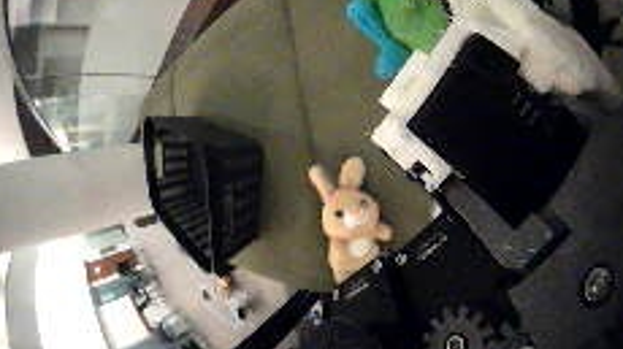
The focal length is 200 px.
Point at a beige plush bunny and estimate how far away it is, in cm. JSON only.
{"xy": [353, 228], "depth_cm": 26.0}
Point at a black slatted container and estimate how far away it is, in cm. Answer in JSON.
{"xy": [182, 166], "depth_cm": 59.0}
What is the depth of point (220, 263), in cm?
36.3
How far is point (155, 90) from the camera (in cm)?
76.0
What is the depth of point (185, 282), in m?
2.493
